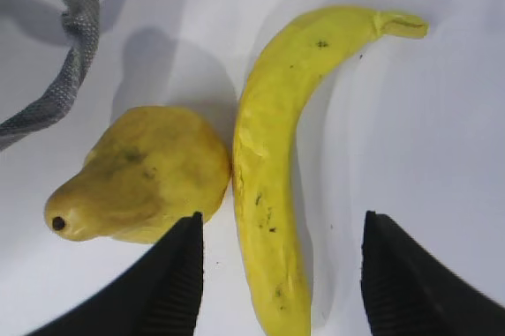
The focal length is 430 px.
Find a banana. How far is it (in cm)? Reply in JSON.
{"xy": [275, 161], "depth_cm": 22.3}
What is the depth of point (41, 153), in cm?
27.0
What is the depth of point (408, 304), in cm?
8.5
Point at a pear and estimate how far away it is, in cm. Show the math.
Position in the image: (146, 175)
Endpoints: (105, 236), (205, 119)
Span in pixels = √((205 − 105)² + (236 − 119)²) = 154 px
Physical span ≈ 7.5 cm
Depth = focal length × physical span ÷ span in pixels = 430 × 7.5 ÷ 154 = 20.9 cm
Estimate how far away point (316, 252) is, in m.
0.266
